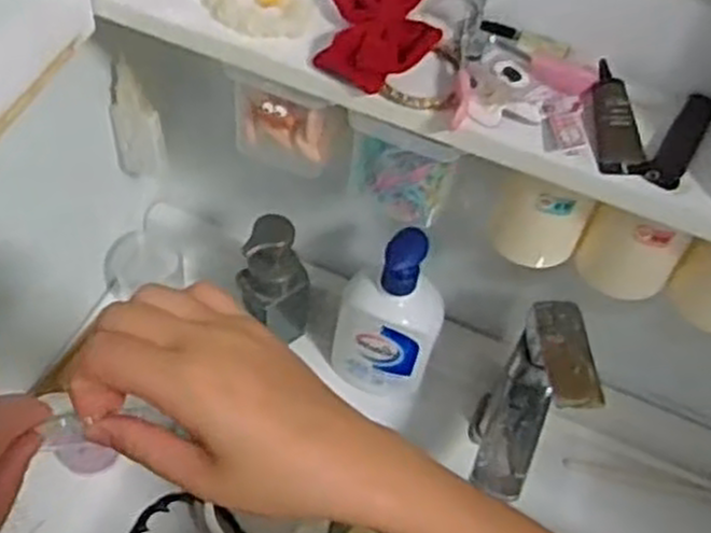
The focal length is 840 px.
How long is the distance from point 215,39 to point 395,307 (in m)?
0.272

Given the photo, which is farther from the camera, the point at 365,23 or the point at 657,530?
the point at 657,530

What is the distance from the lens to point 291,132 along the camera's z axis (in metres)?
0.588

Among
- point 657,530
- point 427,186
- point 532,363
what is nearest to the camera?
point 427,186

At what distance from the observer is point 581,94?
531 mm

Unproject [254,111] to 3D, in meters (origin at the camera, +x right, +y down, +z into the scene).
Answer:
(-0.069, -0.103, 0.585)

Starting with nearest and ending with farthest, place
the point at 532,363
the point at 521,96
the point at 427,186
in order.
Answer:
the point at 521,96
the point at 427,186
the point at 532,363

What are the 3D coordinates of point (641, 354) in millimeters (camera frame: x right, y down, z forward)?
(262, 83, 786)

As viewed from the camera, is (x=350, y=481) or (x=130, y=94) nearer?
(x=350, y=481)

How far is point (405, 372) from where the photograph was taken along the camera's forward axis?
0.746 metres

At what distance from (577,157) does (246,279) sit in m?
0.331

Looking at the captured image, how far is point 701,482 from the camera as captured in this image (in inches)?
29.98

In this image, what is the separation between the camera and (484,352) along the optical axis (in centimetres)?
80.2

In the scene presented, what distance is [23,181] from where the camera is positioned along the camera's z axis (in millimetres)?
856

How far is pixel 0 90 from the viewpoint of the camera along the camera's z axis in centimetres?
48.8

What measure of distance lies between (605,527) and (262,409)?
0.557 meters

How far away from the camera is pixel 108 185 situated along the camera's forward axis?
0.854 m

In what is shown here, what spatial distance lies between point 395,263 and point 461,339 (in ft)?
0.542

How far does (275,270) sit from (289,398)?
42.9cm

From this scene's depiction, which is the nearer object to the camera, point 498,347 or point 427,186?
point 427,186

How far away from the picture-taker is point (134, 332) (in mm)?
316

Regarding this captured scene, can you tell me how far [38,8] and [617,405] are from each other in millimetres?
584

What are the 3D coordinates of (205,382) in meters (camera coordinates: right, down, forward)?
(-0.054, 0.042, 0.296)
